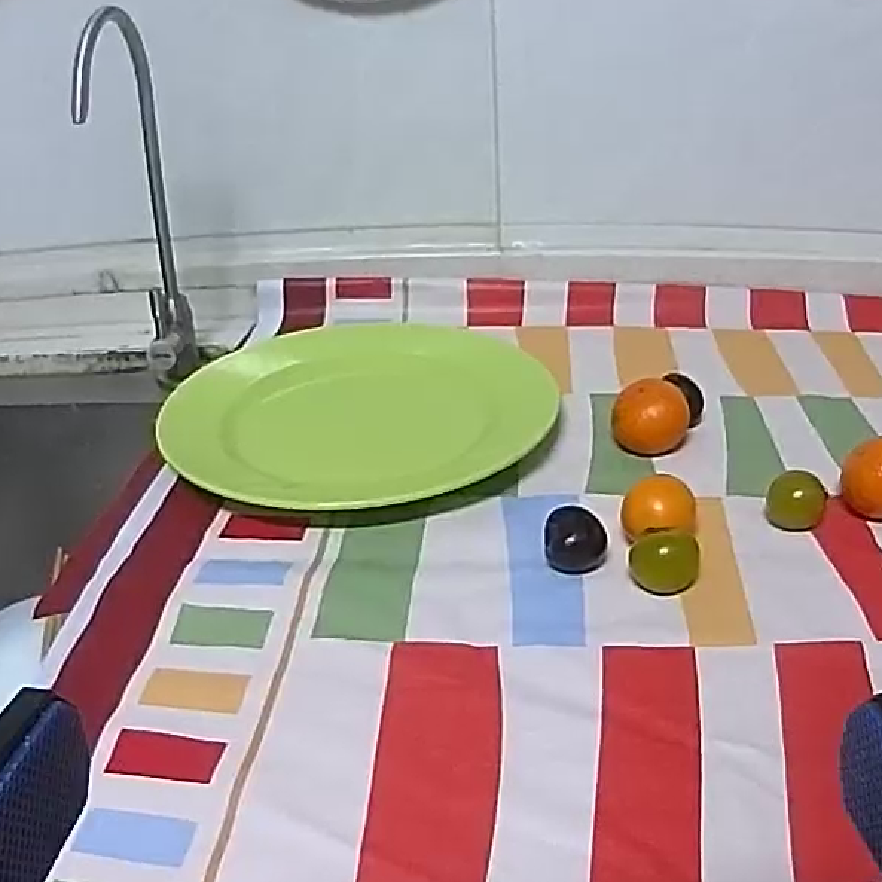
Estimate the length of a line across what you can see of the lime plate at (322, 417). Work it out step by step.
True span ≈ 21.8 cm
Opposite edges: (156, 432), (558, 402)
Apparent span = √((558 - 156)² + (432 - 402)²) = 403 px
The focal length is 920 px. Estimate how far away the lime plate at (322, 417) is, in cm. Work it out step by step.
Distance from the camera = focal length × true span / apparent span = 920 × 21.8 / 403 = 49.8 cm
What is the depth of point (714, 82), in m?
0.599
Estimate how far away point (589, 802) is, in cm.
27.8
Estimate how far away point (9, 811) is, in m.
0.083
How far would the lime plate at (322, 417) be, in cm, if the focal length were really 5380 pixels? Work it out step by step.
Distance from the camera = focal length × true span / apparent span = 5380 × 21.8 / 403 = 291.0 cm
